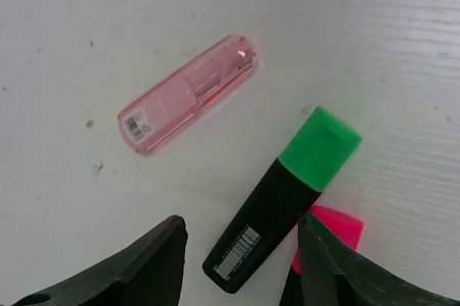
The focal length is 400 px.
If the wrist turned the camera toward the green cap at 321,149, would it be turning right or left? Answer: right
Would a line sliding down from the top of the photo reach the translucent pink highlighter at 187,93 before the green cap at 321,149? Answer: yes
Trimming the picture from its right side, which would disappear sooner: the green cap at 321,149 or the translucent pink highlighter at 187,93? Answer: the green cap
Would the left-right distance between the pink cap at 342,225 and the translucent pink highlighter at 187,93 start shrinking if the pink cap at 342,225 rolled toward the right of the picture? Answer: no
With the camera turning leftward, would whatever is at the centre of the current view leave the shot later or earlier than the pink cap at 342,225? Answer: later
